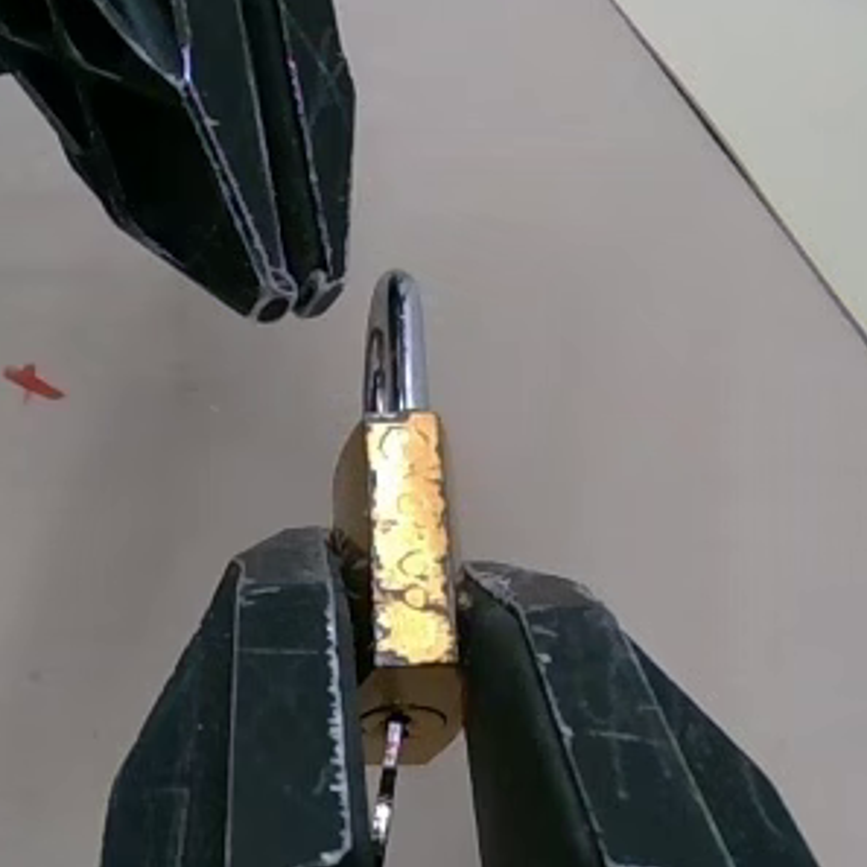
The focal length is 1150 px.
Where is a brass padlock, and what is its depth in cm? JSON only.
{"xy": [395, 535], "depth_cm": 10.1}
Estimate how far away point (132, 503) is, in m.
0.238
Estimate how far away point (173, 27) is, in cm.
10.6
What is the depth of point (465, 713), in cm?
9.6
